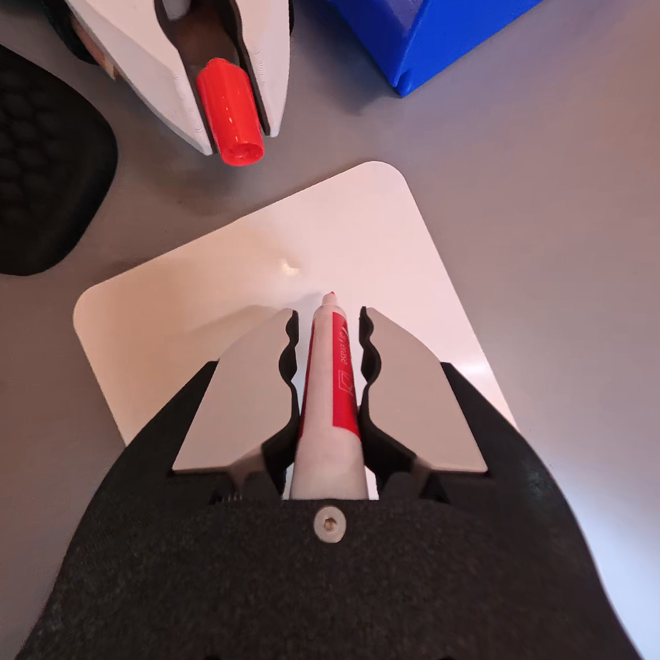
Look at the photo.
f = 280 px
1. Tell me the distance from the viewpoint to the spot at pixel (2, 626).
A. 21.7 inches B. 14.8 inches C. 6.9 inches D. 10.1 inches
C
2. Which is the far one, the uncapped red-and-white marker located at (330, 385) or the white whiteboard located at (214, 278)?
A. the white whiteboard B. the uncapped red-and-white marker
A
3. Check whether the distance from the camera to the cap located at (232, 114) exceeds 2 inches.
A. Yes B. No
A
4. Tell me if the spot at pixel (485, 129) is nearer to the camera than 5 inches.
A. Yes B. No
B
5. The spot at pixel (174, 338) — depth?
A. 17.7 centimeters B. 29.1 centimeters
A
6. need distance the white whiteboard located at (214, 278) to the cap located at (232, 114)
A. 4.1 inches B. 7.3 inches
A
